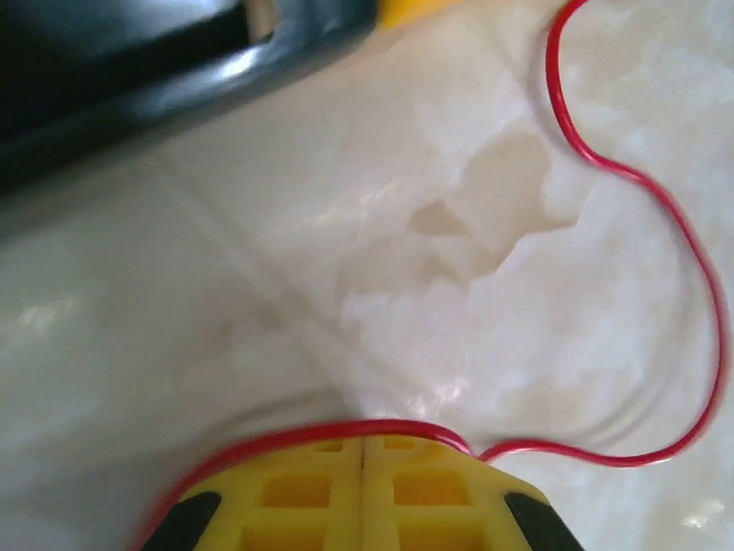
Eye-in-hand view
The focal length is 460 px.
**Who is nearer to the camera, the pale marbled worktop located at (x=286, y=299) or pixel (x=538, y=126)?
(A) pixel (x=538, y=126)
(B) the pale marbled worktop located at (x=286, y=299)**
B

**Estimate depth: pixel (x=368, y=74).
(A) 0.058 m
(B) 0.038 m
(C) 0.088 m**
C

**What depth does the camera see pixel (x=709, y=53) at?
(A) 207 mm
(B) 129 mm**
B

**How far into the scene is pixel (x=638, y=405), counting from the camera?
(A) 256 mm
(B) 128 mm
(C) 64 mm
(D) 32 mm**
B

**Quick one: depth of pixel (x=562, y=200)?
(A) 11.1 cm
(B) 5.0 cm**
A

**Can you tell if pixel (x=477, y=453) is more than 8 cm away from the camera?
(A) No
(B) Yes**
B

